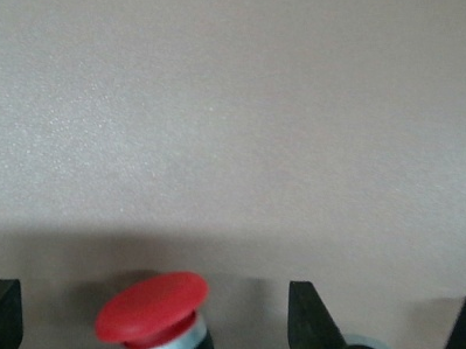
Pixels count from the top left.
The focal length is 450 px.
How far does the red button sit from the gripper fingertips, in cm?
2.2 cm
